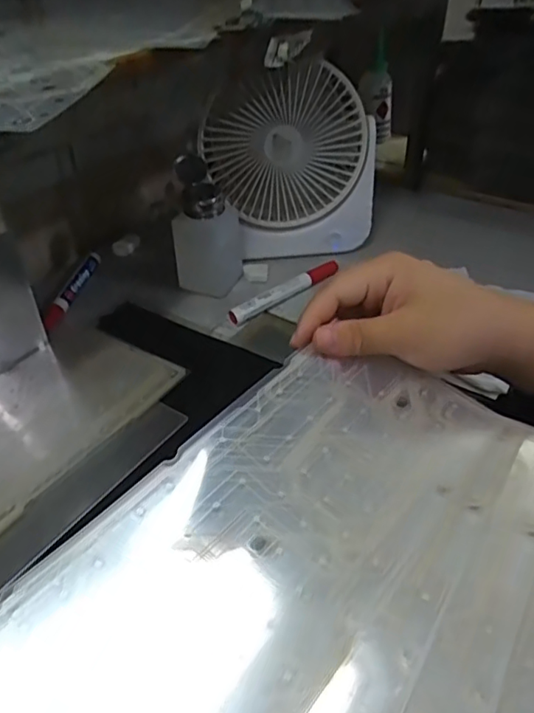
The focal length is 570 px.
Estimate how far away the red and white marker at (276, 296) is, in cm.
56.3
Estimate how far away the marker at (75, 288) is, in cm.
57.3
